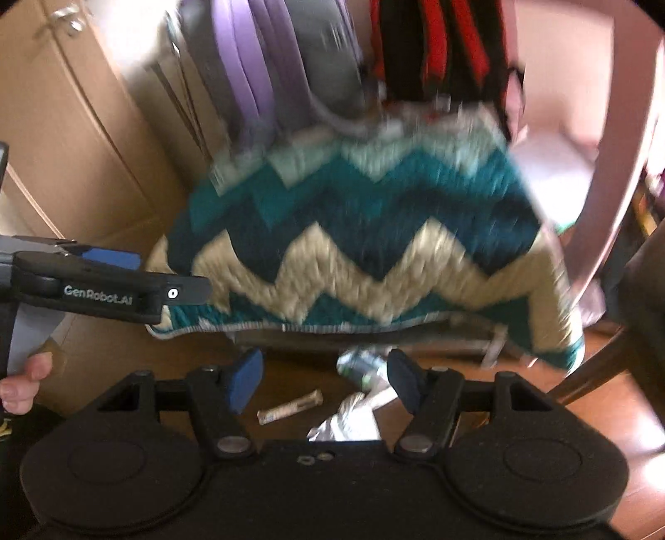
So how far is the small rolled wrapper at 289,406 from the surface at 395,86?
approximately 69.2 cm

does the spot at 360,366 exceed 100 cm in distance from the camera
no

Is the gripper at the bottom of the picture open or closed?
It is open.

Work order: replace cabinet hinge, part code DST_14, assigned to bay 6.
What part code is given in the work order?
The part code is DST_14.

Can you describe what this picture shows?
A black gripper faces some litter on a brown floor, in front of a low piece of furniture draped with a patterned cover and holding two bags, while a hand and another device are visible at the left.

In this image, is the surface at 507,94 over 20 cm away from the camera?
yes

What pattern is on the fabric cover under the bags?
It has a zigzag pattern.

